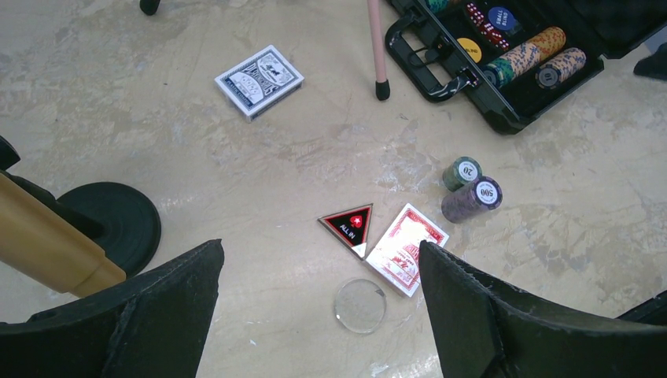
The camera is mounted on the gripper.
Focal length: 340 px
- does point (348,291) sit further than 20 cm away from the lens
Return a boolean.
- true
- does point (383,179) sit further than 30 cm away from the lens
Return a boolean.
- true
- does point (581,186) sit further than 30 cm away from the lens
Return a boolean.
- true
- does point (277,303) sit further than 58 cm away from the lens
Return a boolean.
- false
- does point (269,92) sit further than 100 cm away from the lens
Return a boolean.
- false
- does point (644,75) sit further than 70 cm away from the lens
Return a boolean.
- false
